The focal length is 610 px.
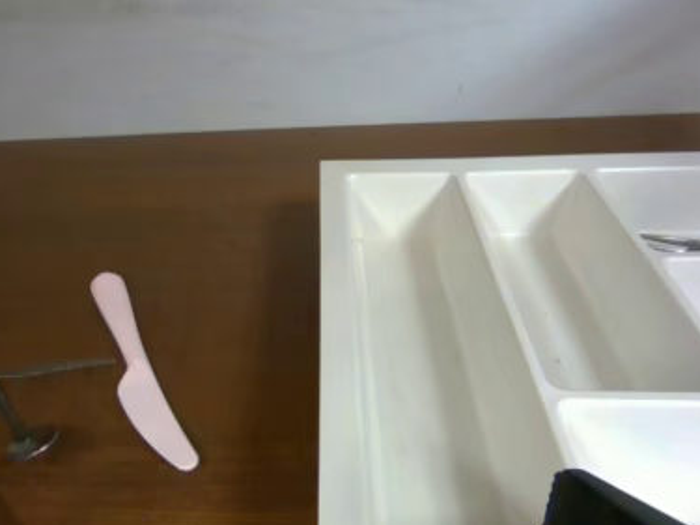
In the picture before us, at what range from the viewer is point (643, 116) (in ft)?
2.060

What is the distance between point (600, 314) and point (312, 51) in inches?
13.95

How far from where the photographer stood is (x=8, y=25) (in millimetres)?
539

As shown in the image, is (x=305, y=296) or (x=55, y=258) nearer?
(x=305, y=296)

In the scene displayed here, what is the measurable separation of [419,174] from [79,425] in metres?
0.264

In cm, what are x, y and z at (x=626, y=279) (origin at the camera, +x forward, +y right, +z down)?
(35.8, 15.1, 1.0)

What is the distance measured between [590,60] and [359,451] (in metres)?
0.501

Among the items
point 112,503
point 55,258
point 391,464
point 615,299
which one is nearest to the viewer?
point 112,503

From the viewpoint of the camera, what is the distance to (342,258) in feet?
1.125

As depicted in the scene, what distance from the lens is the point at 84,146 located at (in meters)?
0.572

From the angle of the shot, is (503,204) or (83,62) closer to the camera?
(503,204)

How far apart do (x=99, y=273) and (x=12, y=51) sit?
11.77 inches

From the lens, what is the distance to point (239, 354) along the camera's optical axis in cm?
34.1

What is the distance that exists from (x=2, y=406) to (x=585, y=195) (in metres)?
0.375

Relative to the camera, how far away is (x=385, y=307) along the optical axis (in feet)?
1.251

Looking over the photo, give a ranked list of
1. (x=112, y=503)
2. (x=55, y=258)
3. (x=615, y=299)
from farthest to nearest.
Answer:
(x=55, y=258) > (x=615, y=299) > (x=112, y=503)

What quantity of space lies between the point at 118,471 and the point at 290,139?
386 millimetres

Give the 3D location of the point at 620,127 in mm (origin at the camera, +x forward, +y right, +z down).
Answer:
(608, 248, -124)

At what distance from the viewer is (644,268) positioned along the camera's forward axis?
0.345 meters

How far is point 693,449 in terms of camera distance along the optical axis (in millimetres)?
267

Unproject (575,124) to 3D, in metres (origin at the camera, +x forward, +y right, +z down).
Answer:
(0.613, 0.210, -0.130)

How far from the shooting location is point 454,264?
1.297ft

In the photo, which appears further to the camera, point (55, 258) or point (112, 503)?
point (55, 258)
